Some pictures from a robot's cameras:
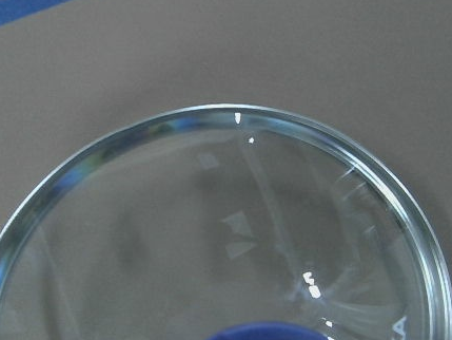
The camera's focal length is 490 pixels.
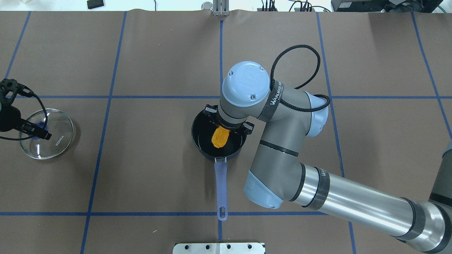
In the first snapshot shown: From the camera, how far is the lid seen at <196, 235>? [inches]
7.8

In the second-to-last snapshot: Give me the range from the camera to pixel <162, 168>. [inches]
7.7

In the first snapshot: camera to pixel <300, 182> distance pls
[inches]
7.8

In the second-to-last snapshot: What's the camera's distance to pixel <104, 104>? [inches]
7.6

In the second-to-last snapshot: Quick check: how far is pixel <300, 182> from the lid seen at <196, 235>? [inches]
1.9

